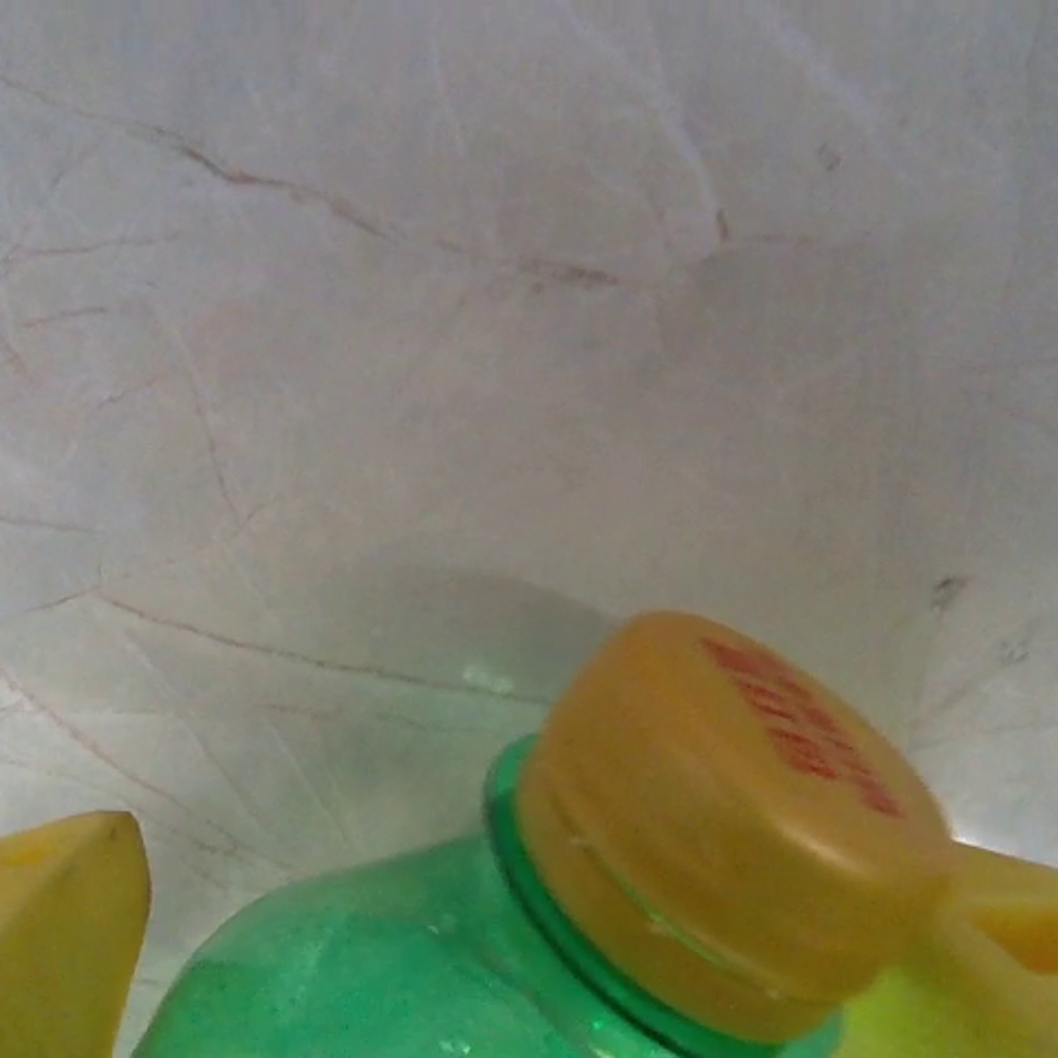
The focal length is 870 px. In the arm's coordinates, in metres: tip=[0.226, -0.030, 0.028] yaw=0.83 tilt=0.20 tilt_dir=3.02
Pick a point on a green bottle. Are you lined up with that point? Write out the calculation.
Green bottle: at (585, 926)
Spot straight below the gripper: (459, 859)
Error right in the picture ≈ 0.013 m
Error up in the picture ≈ 0.011 m, ignoring height (the point only appears below the landing spot because of the viewpoint)
Picture right, in the arm's axes = (cos(yaw), sin(yaw)) = (cos(0.83), sin(0.83)) = (0.675, 0.738)
Picture up, in the arm's axes = (-sin(yaw), cos(yaw)) = (-0.738, 0.675)
Move = error right · picture right + error up · picture up = 0.013 · (0.675, 0.738) + 0.011 · (-0.738, 0.675) = (0.001, 0.017) m
Target = tip + move = (0.226, -0.030) + (0.001, 0.017) = (0.227, -0.013) m
Length of the move = √(0.001² + 0.017²) = 0.017 m
Lined up (within 0.02 m)? 0.017 < 0.02, so yes
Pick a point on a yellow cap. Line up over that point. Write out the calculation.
Yellow cap: at (721, 825)
Spot straight below the gripper: (459, 859)
Error right in the picture ≈ 0.022 m
Error up in the picture ≈ 0.022 m
Picture right, in the arm's axes = (cos(yaw), sin(yaw)) = (cos(0.83), sin(0.83)) = (0.675, 0.738)
Picture up, in the arm's axes = (-sin(yaw), cos(yaw)) = (-0.738, 0.675)
Move = error right · picture right + error up · picture up = 0.022 · (0.675, 0.738) + 0.022 · (-0.738, 0.675) = (-0.001, 0.031) m
Target = tip + move = (0.226, -0.030) + (-0.001, 0.031) = (0.225, 0.001) m
Length of the move = √((-0.001)² + 0.031²) = 0.031 m
Lined up before the move (within 0.02 m)? 0.031 ≥ 0.02, so no
